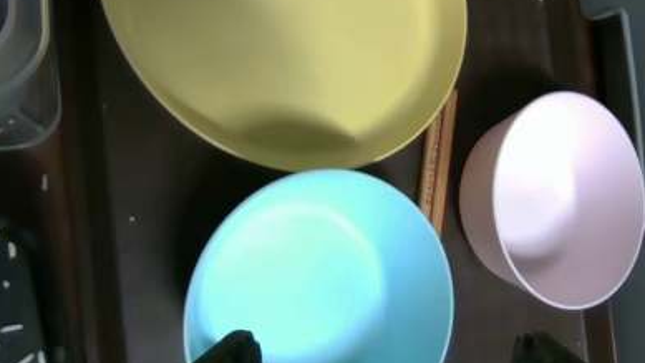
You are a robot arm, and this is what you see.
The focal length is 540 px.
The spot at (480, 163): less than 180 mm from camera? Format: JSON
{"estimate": false}
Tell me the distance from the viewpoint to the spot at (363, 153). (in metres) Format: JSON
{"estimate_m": 0.278}
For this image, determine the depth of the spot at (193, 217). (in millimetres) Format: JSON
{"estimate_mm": 252}
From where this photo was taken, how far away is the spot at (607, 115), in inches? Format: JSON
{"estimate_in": 11.6}
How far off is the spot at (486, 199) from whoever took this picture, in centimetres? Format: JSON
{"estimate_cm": 27.1}
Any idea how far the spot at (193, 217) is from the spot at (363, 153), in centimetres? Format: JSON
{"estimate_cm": 8.9}
